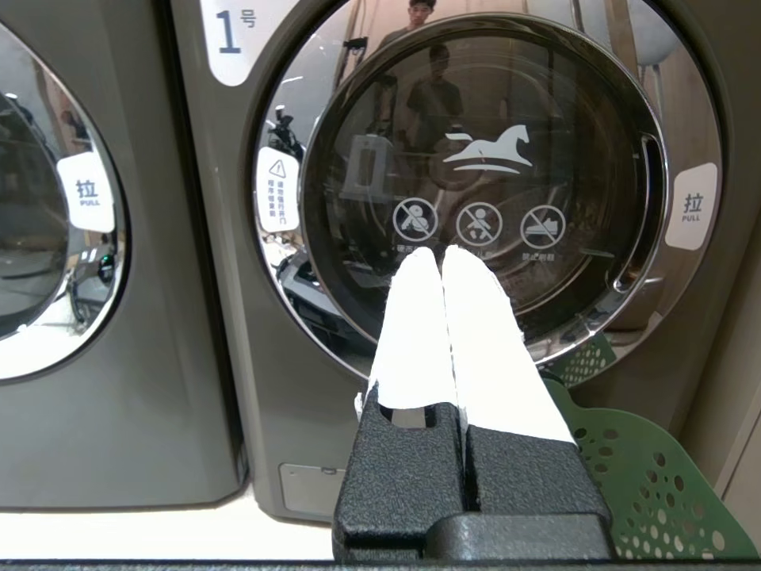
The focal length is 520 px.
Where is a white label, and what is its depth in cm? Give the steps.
Pixel: (693, 208)
Edge pixels: (685, 249), (699, 165)
Apparent size = sqrt((699 - 685)^2 + (249 - 165)^2) = 85 px
True size: about 9.5 cm
Depth = focal length * true size / apparent size = 520 * 9.5 / 85 = 58.1 cm
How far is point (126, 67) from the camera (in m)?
0.57
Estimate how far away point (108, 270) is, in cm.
67.5
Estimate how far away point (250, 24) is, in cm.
51.8
